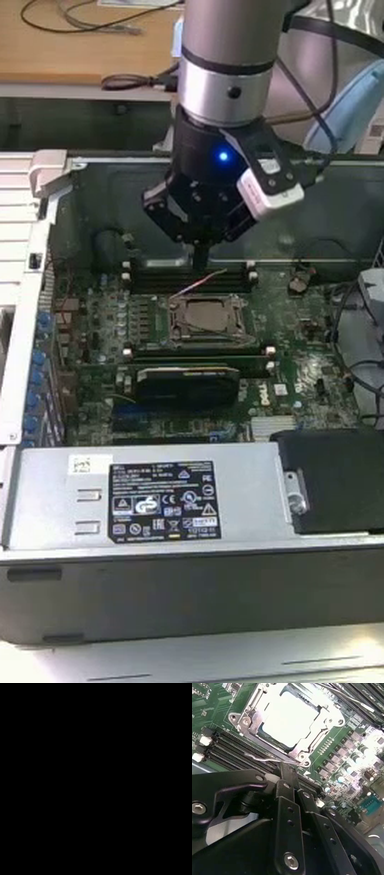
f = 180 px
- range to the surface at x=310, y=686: 172 millimeters
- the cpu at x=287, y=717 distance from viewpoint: 177 millimeters
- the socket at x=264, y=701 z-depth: 168 millimeters
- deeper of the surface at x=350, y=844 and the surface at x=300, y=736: The surface at x=300, y=736
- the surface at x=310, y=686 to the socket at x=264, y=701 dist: 45 millimeters
